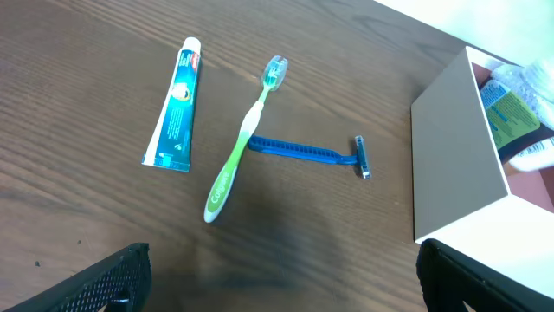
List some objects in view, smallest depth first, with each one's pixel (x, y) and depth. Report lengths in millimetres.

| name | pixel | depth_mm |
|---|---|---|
| white box | [464, 200] | 205 |
| blue toothpaste tube | [170, 146] | 215 |
| blue disposable razor | [255, 143] | 246 |
| green and white toothbrush | [274, 73] | 285 |

